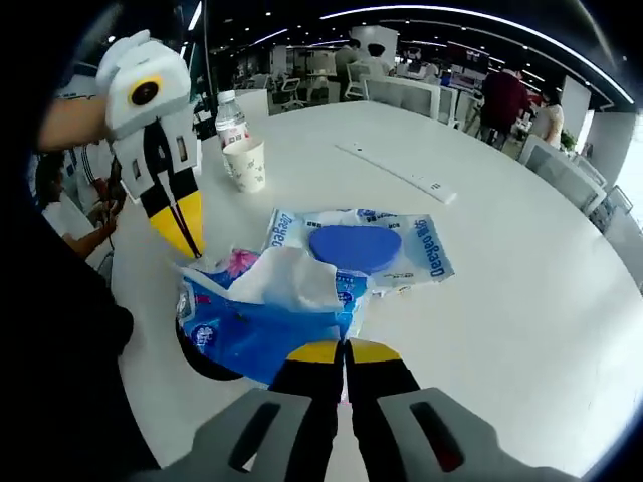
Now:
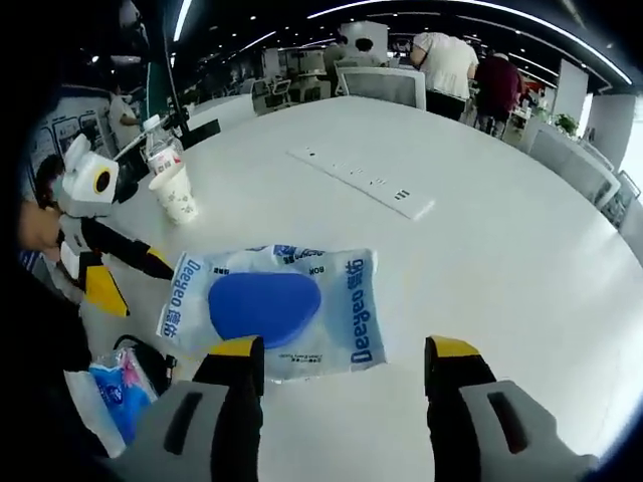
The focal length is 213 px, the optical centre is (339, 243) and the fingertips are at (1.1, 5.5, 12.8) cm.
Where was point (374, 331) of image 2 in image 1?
[443, 257]
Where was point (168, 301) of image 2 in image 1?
[268, 243]
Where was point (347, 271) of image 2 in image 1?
[415, 226]
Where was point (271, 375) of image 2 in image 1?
[381, 287]
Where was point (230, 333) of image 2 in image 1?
[338, 265]
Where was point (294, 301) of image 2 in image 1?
[383, 244]
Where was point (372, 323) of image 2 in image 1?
[441, 252]
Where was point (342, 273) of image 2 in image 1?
[413, 227]
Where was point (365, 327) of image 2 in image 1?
[437, 255]
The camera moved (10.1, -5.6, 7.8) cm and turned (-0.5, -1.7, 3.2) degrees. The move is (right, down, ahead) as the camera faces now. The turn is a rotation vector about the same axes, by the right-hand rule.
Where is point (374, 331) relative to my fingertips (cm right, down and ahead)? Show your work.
Same point in image 1: (443, 257)
Lens distortion: small
With the camera's turn undone = (443, 257) rotated by (0.5, 1.7, -3.2) degrees = (451, 249)
Disparity in y = 249 − 331 = -82 px
Pixels from centre = 249 − 243 = 6 px
Depth = (focal length × move down − pixels from centre × move ahead) / disparity = (213 × (-5.6) − 6 × 7.8) / (-82) = (-1192.8 − 46.8) / (-82) = -1239.6 / (-82) = 15.1 cm
Right of the camera ≈ 2.6 cm
Down from the camera ≈ 6.7 cm
From the fingertips = (right, down, depth) − fingertips = (2.6, 6.7, 15.1) − (1.1, 5.5, 12.8) = (1.5, 1.2, 2.3) cm
Would the fingertips close on that exact spot? no
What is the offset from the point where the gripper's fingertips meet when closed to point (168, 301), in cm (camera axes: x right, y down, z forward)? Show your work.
Same point in image 1: (268, 243)
Lens distortion: too large to triangulate
Estimated depth ≈ 16.2 cm
Right of the camera ≈ -18.0 cm
Down from the camera ≈ 6.1 cm
From the fingertips = (right, down, depth) − fingertips = (-18.0, 6.1, 16.2) − (1.1, 5.5, 12.8) = (-19.1, 0.6, 3.4) cm
Would the fingertips close on that exact spot? no
